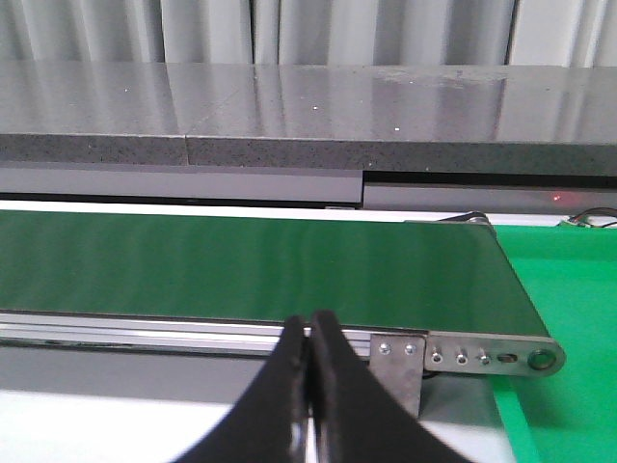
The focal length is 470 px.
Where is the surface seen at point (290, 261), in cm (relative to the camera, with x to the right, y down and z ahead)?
(-1.1, 3.2, 36.5)

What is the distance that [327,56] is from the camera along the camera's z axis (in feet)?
4.094

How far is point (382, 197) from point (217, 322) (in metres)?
0.362

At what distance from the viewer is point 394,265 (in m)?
0.358

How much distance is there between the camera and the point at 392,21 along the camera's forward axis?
118.4 cm

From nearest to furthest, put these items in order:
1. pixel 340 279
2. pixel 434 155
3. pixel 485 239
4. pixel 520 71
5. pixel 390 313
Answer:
1. pixel 390 313
2. pixel 340 279
3. pixel 485 239
4. pixel 434 155
5. pixel 520 71

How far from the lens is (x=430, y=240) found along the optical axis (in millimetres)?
393

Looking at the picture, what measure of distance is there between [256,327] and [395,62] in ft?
3.585

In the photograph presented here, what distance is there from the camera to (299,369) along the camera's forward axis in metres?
0.086

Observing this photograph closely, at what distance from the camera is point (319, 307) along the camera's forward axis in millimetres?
314

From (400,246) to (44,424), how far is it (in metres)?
0.283

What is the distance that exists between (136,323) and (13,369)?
5.28 inches

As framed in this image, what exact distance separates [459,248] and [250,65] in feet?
3.052

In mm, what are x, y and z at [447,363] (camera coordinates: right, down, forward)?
(86, 87, 290)

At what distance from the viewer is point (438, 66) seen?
115.3cm

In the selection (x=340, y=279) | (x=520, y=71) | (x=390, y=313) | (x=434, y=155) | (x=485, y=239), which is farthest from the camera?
(x=520, y=71)

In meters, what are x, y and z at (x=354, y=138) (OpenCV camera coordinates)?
(0.059, -0.099, 0.577)

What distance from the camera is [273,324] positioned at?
0.983ft

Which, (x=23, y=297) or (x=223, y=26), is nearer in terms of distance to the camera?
(x=23, y=297)

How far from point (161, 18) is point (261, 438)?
1320 millimetres

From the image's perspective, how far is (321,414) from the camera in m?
0.085

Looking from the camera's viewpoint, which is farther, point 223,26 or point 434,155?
point 223,26

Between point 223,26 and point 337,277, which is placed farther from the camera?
point 223,26
